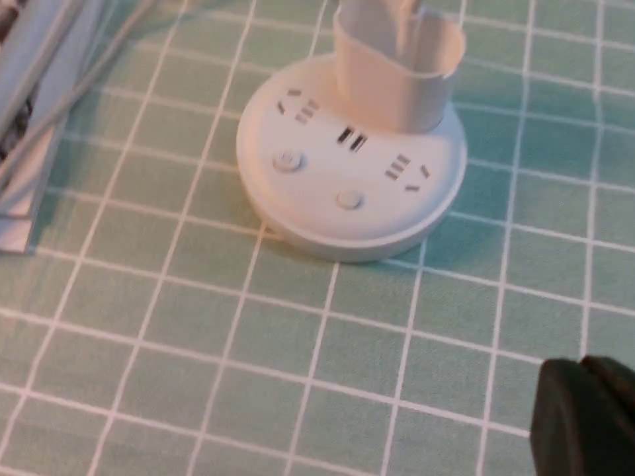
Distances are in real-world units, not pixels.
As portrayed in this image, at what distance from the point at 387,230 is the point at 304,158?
0.06 metres

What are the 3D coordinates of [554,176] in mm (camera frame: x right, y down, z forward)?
(149, -39, 371)

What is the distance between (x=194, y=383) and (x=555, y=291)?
0.21 metres

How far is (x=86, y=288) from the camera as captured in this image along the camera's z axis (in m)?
0.35

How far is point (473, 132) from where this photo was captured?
0.39 meters

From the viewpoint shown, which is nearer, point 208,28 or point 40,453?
point 40,453

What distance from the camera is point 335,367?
330 mm

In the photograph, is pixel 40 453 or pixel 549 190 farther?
pixel 549 190

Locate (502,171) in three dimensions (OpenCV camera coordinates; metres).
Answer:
(0.117, -0.042, 0.373)

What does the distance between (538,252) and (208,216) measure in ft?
0.65

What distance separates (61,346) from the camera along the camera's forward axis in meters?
0.34

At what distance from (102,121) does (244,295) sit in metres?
0.15

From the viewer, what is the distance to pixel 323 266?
0.35m

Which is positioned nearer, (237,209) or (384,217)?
(384,217)

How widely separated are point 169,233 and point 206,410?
0.351 ft

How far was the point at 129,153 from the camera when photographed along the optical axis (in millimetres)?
387

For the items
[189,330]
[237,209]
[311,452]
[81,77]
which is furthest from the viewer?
[81,77]

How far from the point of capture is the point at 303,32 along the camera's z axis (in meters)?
0.42

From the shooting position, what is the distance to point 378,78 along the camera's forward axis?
12.55 inches

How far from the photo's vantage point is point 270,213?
1.110 ft

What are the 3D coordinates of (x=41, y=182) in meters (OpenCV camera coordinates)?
(-0.166, -0.033, 0.376)

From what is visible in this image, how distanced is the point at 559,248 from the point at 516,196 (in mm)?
42

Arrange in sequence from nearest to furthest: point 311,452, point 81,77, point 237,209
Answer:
1. point 311,452
2. point 237,209
3. point 81,77
